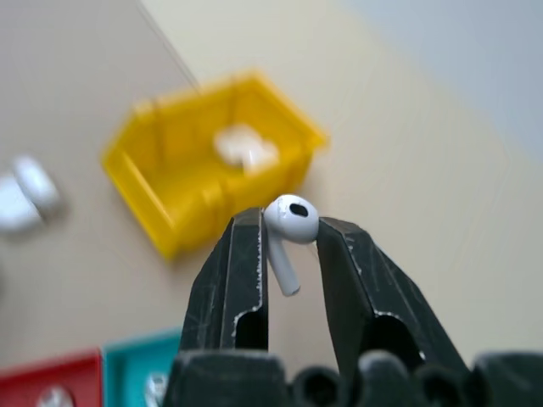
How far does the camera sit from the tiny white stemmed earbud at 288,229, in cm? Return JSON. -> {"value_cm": 9.4}
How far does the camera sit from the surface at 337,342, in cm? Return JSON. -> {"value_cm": 7.6}
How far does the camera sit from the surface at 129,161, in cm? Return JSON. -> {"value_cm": 28.6}
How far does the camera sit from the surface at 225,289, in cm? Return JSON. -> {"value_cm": 6.2}
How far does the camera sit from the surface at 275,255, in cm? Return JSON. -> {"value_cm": 10.0}
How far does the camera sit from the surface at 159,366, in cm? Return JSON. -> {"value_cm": 23.0}
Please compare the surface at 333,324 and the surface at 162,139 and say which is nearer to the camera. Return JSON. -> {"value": "surface at 333,324"}
